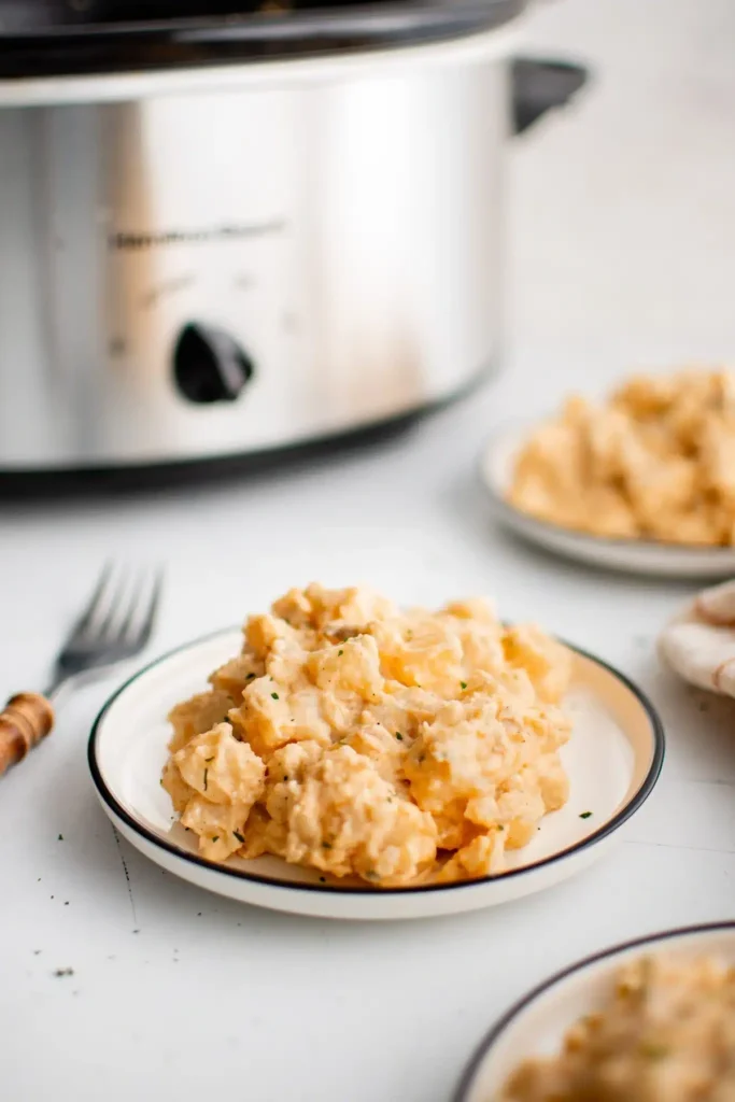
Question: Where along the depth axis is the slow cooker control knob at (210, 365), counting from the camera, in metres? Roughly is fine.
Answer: 0.84 metres

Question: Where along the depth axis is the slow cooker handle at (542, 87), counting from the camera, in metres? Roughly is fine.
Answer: 0.98 metres

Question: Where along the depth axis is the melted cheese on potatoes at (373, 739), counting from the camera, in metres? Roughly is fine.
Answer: 0.61 metres

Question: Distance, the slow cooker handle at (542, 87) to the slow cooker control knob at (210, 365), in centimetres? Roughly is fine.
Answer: 25 centimetres

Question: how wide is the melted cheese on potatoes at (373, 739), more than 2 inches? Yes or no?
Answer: yes

